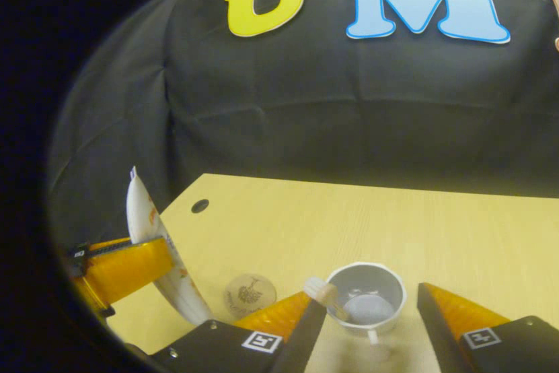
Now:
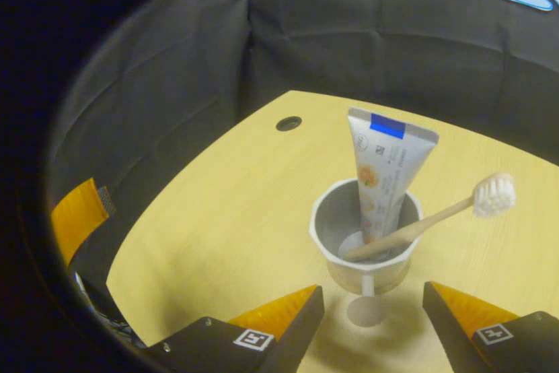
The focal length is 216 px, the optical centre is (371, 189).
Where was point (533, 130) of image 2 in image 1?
[408, 162]
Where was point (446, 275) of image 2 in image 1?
hidden
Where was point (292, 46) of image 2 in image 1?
[203, 128]
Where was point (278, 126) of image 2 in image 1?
[193, 209]
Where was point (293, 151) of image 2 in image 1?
[206, 229]
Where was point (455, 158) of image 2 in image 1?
[316, 212]
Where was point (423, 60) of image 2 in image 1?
[297, 128]
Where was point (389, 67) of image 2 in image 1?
[274, 139]
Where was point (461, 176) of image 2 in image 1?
[318, 227]
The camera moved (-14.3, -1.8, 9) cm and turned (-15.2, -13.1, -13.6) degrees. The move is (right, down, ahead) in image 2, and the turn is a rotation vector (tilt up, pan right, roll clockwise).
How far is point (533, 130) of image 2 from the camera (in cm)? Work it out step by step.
In image 1: (408, 162)
Lens distortion: too large to triangulate
Estimated depth ≈ 40.2 cm
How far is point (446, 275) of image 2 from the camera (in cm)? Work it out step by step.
In image 1: hidden, so can't triangulate
Estimated depth ≈ 21.3 cm
